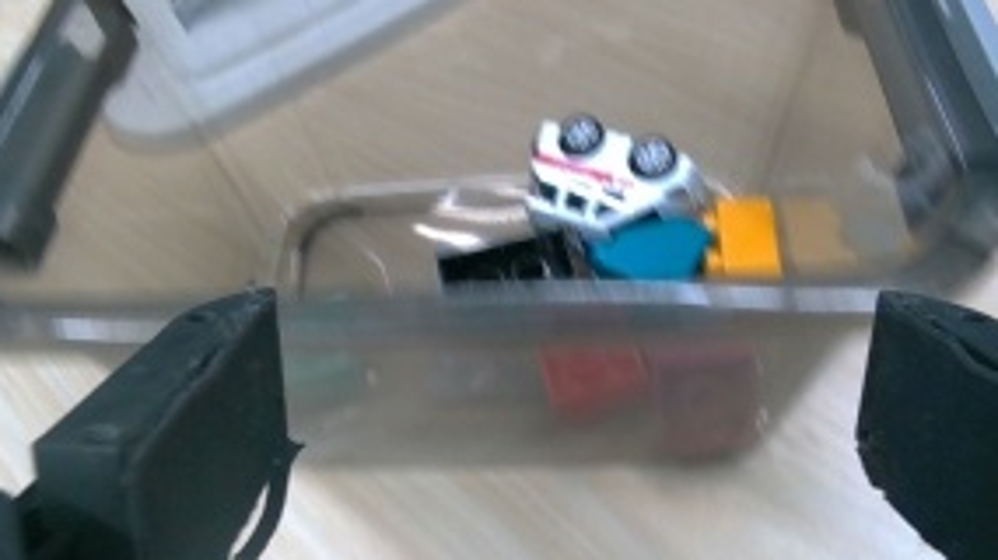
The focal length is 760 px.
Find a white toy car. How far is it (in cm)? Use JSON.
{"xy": [614, 176], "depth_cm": 27.1}
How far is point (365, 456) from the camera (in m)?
0.27
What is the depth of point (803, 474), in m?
0.25
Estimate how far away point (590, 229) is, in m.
0.27
